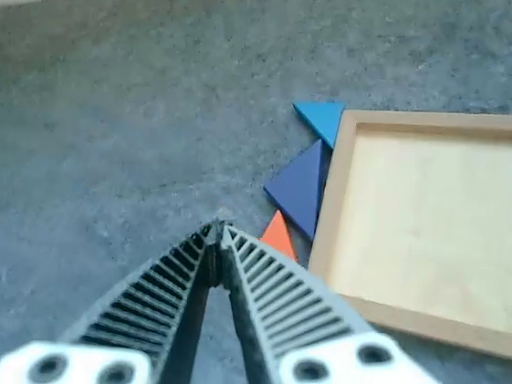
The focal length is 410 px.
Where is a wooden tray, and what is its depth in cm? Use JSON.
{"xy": [426, 235], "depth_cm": 21.5}
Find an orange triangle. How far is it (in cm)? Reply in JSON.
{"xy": [276, 237], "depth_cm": 23.5}
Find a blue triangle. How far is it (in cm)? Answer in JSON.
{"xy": [321, 115], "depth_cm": 26.8}
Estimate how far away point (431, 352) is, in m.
0.189
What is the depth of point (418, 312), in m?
0.198
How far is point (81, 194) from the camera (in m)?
0.319
